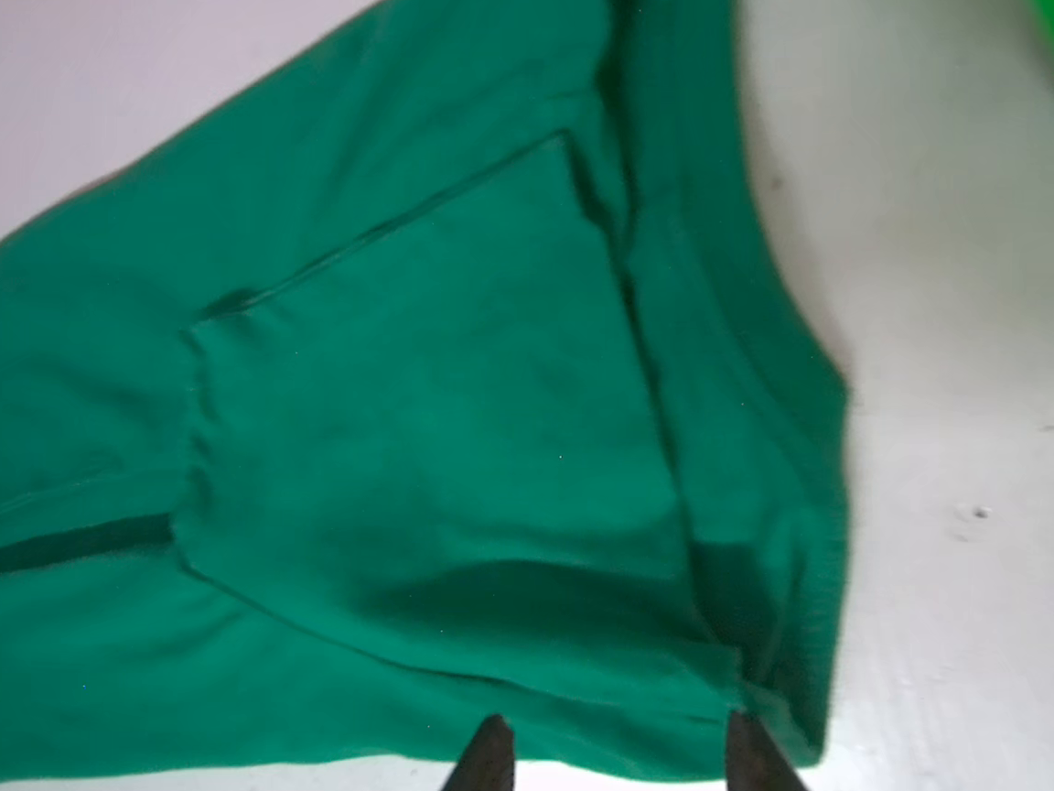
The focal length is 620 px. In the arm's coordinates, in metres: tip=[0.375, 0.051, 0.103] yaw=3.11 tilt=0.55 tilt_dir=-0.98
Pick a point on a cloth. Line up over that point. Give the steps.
Cloth: at (356, 445)
Spot straight below the gripper: (714, 577)
Offset right in the image ~ -0.123 m
Offset up in the image ~ 0.032 m
Image right, in the arm's axes = (cos(yaw), sin(yaw)) = (cos(3.11), sin(3.11)) = (-1.000, 0.032)
Image up, in the arm's axes = (-sin(yaw), cos(yaw)) = (-0.032, -1.000)
Move = offset right * image right + offset up * image up = -0.123 * (-1.000, 0.032) + 0.032 * (-0.032, -1.000) = (0.122, -0.036) m
Goal = tip + move = (0.375, 0.051) + (0.122, -0.036) = (0.497, 0.015) m
Length of the move = sqrt(0.122**2 + (-0.036)**2) = 0.127 m
Lined up already (within 0.02 m)? 0.127 >= 0.02, so no
